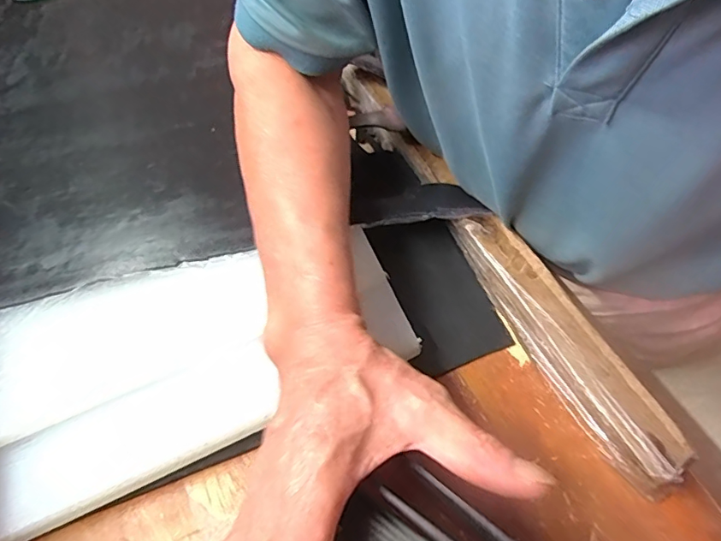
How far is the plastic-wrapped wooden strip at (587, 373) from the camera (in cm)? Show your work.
Edge pixels: (460, 219), (675, 484)
Actual size ≈ 23.0 cm
Size in the image = √((675 - 460)² + (484 - 219)²) = 341 px
Focal length ≈ 500 px
Distance = focal length × actual size / size in the image = 500 × 23.0 / 341 = 33.7 cm
